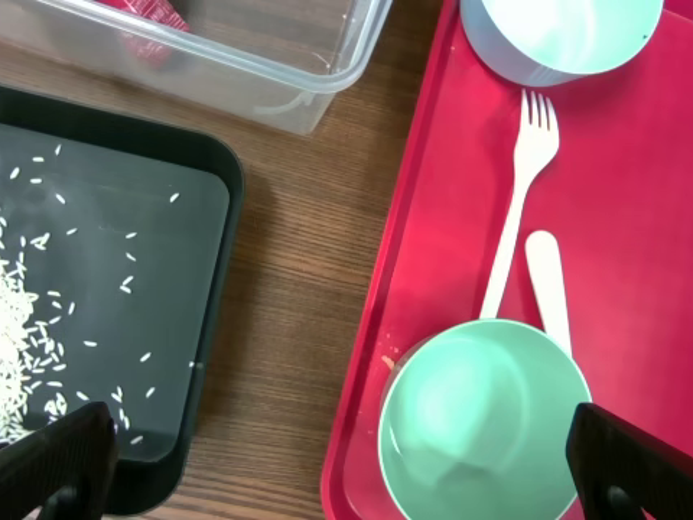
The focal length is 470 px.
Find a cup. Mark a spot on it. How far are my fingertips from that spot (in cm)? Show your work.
Where the fingertips would meet: pixel (341, 427), depth ≈ 9.5 cm
Cup: pixel (549, 42), depth ≈ 30.7 cm
Forward = object depth - fingertip depth = 30.7 - 9.5 = 21.2 cm
Right of the fingertips ≈ 13.5 cm
Down from the fingertips ≈ -17.8 cm
Total distance = √(forward² + right² + down²) = √(21.2² + 13.5² + (-17.8)²) = 30.8 cm
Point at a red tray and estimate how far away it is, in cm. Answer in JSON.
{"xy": [667, 197], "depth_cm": 32.1}
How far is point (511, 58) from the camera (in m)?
0.270
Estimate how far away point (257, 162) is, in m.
0.277
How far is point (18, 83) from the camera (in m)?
0.255
